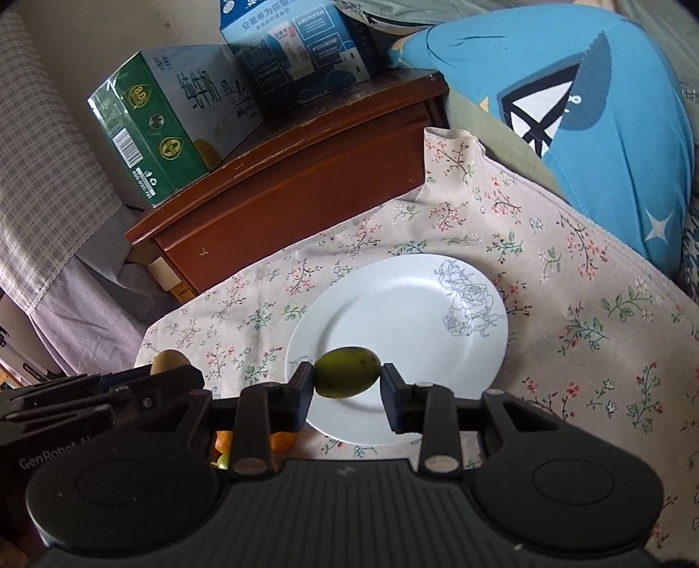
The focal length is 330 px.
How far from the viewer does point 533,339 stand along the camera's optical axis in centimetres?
22.8

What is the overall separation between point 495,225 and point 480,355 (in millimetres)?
167

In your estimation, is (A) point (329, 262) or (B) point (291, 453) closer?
(B) point (291, 453)

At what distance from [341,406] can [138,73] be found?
1.440ft

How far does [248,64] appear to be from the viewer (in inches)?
19.78

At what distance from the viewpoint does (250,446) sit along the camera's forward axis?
0.208 ft

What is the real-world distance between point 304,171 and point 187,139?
16.0 cm

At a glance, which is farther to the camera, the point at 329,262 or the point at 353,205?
the point at 353,205

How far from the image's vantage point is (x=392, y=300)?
0.324m

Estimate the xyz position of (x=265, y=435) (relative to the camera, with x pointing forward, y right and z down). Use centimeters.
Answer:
(6.9, -1.8, 3.3)

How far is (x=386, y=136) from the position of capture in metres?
0.379

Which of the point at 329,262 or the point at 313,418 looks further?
the point at 329,262

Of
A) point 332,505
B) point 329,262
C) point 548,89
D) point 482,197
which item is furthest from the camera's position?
point 329,262

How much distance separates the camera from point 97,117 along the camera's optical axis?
296 millimetres

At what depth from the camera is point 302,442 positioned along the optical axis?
0.254 m

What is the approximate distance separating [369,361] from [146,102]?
15.78 inches

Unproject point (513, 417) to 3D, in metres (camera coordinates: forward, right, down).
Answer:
(0.075, 0.045, 0.034)

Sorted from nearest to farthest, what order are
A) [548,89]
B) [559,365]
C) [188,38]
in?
[548,89] → [559,365] → [188,38]

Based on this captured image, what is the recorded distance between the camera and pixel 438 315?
0.944 feet

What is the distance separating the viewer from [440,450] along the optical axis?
63 mm

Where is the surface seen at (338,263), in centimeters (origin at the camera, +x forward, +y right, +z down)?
(39.8, -0.8, -3.8)

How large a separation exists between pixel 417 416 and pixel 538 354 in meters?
0.177

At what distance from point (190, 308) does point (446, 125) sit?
0.478 m
